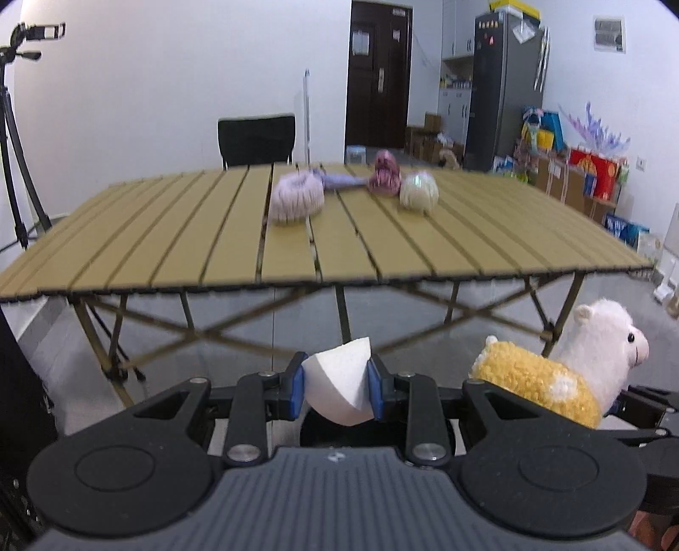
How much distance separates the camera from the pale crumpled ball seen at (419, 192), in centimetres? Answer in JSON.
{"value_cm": 44.4}

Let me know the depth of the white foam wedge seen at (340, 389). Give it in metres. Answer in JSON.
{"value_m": 0.121}

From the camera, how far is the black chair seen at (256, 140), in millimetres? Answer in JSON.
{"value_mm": 1322}

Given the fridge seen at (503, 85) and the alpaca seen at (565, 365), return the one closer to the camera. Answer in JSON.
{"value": "alpaca"}

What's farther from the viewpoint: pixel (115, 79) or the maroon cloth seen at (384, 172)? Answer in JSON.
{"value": "pixel (115, 79)"}

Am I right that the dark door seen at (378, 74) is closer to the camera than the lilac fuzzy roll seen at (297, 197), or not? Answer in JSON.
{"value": false}

